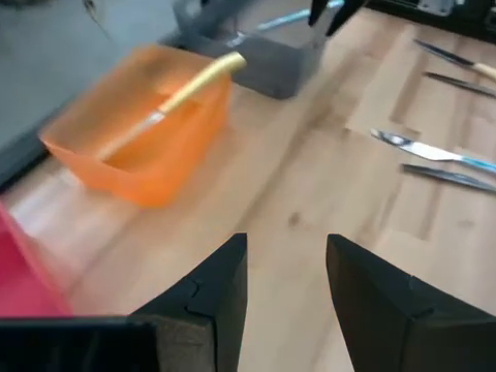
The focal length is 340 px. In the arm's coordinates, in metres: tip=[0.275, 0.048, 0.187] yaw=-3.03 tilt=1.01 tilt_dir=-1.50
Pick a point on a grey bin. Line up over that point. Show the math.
Grey bin: pixel (271, 63)
Where the gripper would land: (257, 366)
Gap right in the image ≈ 0.016 m
Gap up in the image ≈ 0.334 m
Image right, in the arm's axes = (cos(yaw), sin(yaw)) = (cos(-3.03), sin(-3.03)) = (-0.994, -0.111)
Image up, in the arm's axes = (-sin(yaw), cos(yaw)) = (0.111, -0.994)
Move = gap right × image right + gap up × image up = 0.016 × (-0.994, -0.111) + 0.334 × (0.111, -0.994) = (0.021, -0.334) m
Goal = tip + move = (0.275, 0.048) + (0.021, -0.334) = (0.296, -0.286) m
Length of the move = √(0.021² + (-0.334)²) = 0.335 m
Already lined up (within 0.02 m)? 0.335 ≥ 0.02, so no
